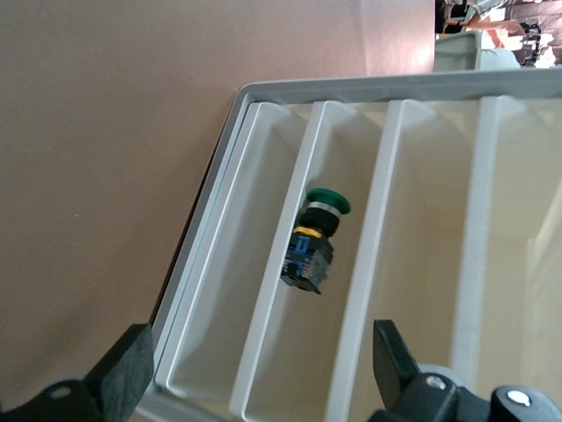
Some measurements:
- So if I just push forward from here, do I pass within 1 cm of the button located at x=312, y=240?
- no
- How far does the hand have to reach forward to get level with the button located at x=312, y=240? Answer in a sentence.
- Along where the gripper points, the separation between its tips and the button located at x=312, y=240 is 0.130 m.
